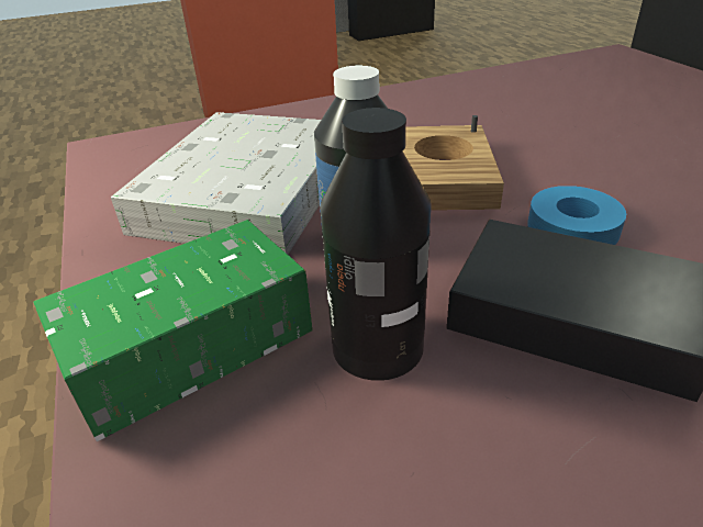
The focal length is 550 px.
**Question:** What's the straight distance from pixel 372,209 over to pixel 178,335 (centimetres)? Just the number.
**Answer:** 13

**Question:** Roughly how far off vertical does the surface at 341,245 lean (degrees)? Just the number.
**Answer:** 0

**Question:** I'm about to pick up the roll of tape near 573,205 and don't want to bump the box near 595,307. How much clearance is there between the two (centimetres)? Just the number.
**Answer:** 3

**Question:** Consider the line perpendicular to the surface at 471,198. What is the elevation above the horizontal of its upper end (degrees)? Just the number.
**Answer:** 0

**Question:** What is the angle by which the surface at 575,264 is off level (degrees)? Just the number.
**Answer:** 0

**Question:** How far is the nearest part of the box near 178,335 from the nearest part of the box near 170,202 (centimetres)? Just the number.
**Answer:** 3

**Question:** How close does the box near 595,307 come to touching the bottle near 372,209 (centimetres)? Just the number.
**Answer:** 2

